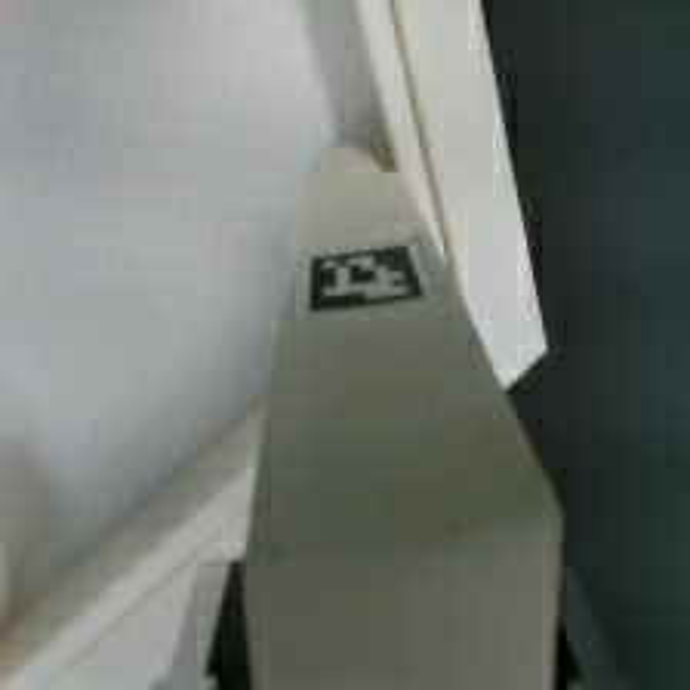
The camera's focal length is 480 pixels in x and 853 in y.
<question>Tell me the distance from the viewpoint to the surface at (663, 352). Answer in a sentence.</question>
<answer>I'd estimate 19.6 centimeters.</answer>
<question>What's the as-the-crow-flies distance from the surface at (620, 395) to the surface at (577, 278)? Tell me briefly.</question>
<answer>Looks like 3.7 centimeters.</answer>
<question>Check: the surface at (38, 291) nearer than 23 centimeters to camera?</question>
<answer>yep</answer>
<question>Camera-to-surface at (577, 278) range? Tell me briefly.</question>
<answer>Estimated at 18.6 centimeters.</answer>
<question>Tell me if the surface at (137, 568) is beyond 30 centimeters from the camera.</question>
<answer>nope</answer>
